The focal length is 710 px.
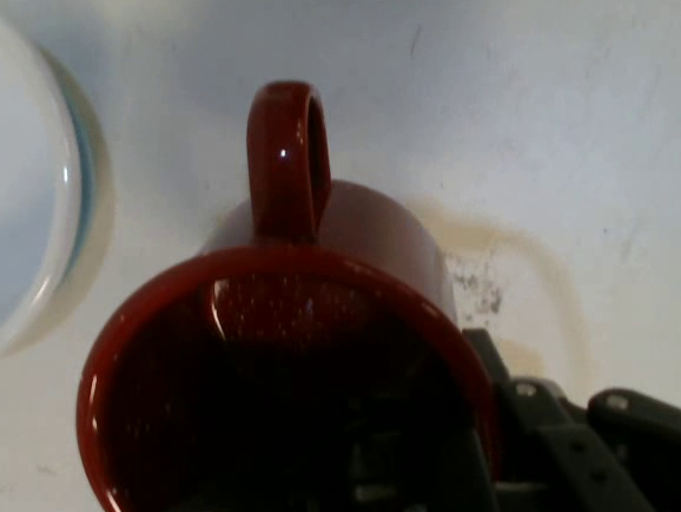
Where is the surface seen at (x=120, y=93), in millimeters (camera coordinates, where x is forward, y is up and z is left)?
(296, 68, 91)

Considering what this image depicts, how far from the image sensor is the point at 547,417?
13.1 cm

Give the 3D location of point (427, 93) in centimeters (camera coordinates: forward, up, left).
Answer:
(28.1, 6.4, -3.4)

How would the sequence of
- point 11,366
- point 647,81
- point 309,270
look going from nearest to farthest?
point 309,270, point 647,81, point 11,366

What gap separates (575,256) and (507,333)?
40 millimetres

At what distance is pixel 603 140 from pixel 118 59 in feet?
0.648

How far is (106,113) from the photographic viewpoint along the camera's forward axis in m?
0.298

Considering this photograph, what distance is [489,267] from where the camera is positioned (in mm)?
285

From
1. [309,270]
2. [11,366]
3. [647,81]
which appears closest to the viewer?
[309,270]

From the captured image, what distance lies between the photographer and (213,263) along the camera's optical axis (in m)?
0.128

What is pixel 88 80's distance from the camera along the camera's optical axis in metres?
0.297

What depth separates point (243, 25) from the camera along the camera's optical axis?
28.8 cm

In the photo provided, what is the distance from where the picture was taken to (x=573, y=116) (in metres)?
0.277

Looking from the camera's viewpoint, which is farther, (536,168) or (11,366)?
(11,366)

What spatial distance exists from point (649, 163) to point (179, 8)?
0.641 ft

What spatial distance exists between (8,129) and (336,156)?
0.137 meters

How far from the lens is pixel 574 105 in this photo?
276 millimetres

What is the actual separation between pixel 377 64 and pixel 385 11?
0.067 feet

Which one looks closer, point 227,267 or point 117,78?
point 227,267

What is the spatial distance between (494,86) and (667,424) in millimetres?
176

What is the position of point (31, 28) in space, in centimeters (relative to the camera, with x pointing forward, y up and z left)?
(29.8, 9.5, 12.9)

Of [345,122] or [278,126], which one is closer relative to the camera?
[278,126]

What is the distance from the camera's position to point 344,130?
286mm
